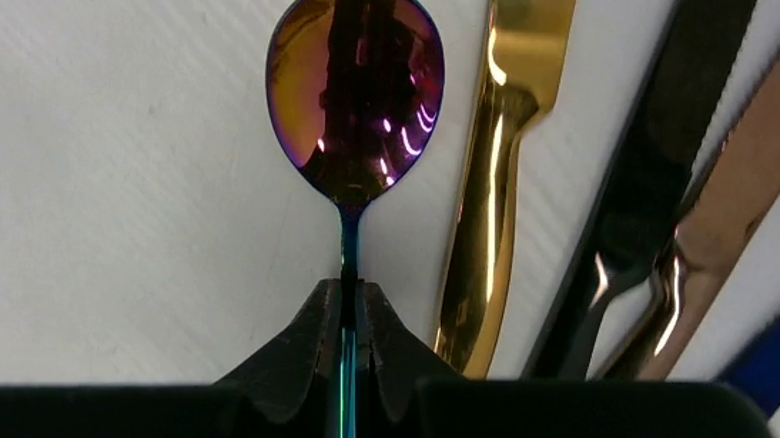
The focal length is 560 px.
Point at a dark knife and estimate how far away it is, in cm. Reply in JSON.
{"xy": [648, 174], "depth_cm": 13.6}
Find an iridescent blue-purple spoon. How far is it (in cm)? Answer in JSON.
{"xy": [354, 59], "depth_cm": 11.9}
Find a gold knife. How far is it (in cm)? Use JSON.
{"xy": [762, 151], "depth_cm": 13.5}
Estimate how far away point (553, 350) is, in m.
0.151
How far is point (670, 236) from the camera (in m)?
0.141
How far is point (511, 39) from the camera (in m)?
0.127
